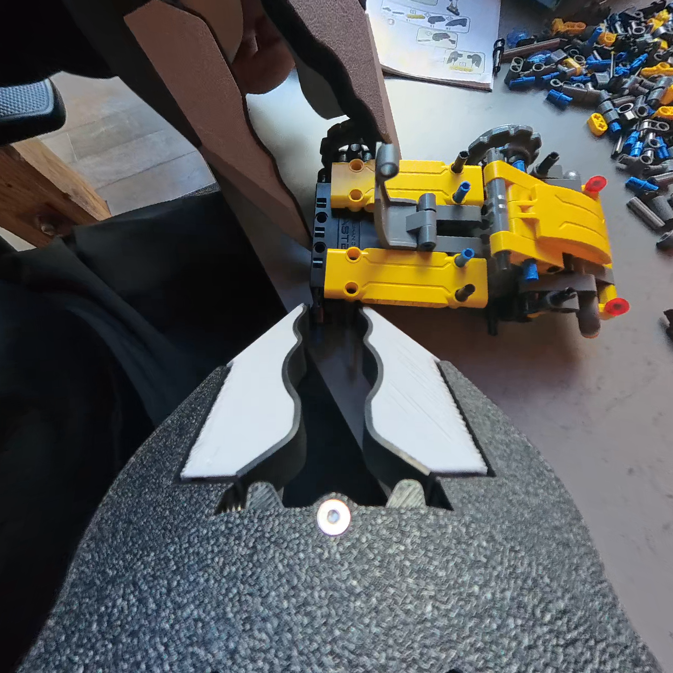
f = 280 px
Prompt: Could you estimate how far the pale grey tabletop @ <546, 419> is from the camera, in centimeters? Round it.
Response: 14 cm

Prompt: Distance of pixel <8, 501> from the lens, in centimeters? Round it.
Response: 13 cm

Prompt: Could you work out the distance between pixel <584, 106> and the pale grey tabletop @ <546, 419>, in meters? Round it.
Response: 0.22 m

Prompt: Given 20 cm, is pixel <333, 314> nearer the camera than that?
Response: yes

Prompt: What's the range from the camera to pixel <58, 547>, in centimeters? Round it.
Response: 15 cm

